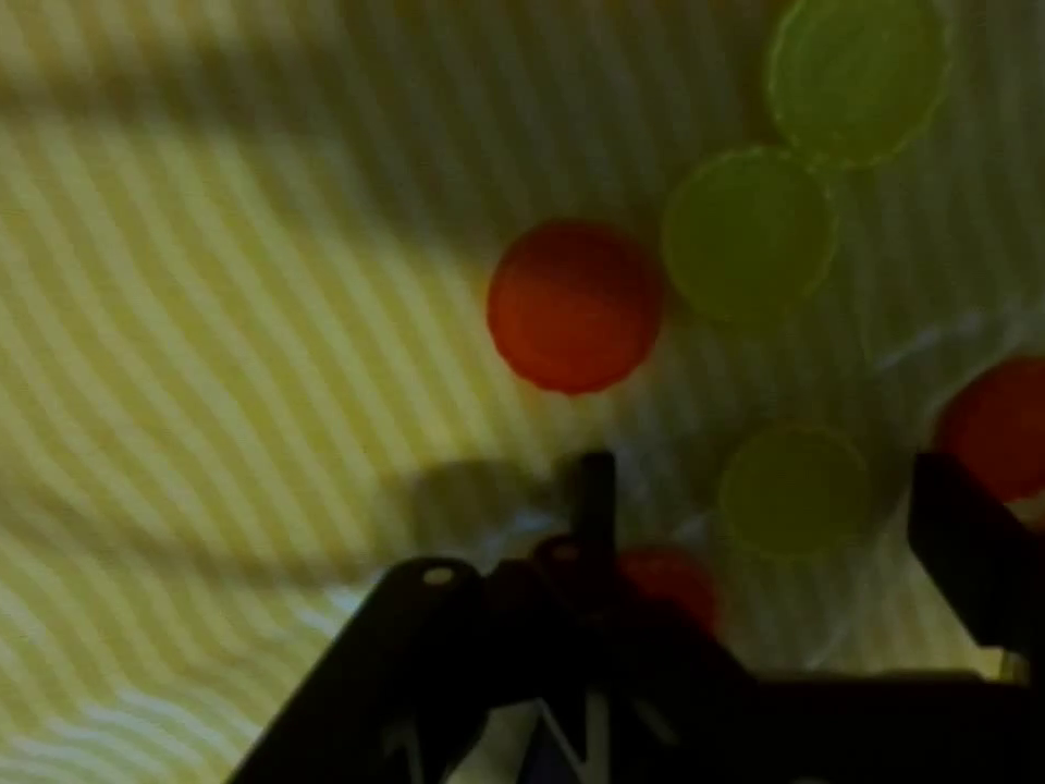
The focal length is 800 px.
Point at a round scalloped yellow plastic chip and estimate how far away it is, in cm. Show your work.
Location: (860, 50)
Edge pixels: (766, 83), (944, 83)
Span in pixels = 944 - 766 = 178 px
Physical span ≈ 3.0 cm
Distance = focal length · physical span / span in pixels = 800 · 3.0 / 178 = 13.5 cm
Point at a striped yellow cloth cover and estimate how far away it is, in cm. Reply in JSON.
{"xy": [241, 178], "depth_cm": 13.3}
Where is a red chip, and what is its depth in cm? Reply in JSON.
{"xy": [1019, 420], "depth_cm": 16.2}
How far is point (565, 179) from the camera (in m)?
0.136
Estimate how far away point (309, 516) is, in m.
0.158
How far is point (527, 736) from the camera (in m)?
0.184
